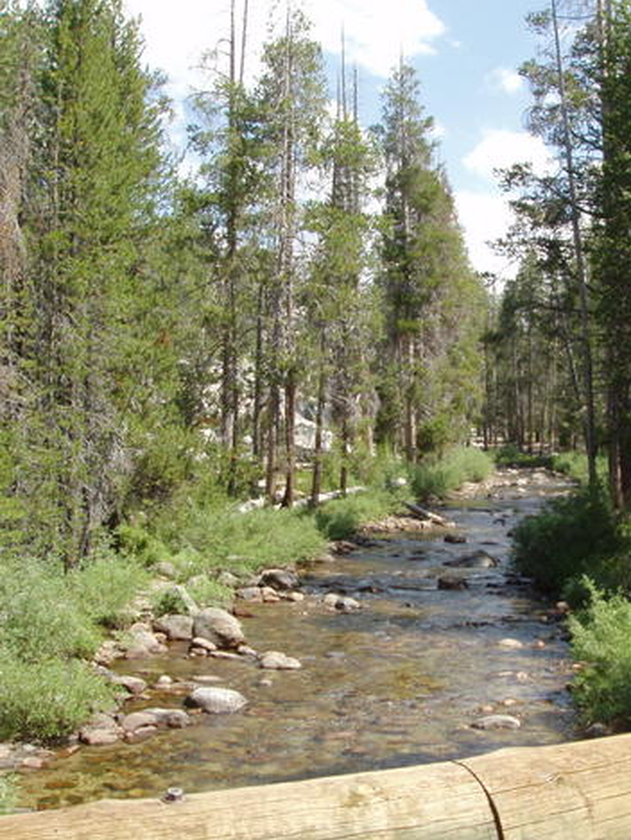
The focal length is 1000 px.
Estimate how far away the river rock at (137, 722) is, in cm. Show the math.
Endpoints: (120, 723), (159, 714)
Real size ≈ 41.2 cm
Size in pixels = √((159 − 120)² + (723 − 714)²) = 40 px
Distance from the camera = focal length × real size ÷ size in pixels = 1000 × 41.2 ÷ 40 = 1030.0 cm
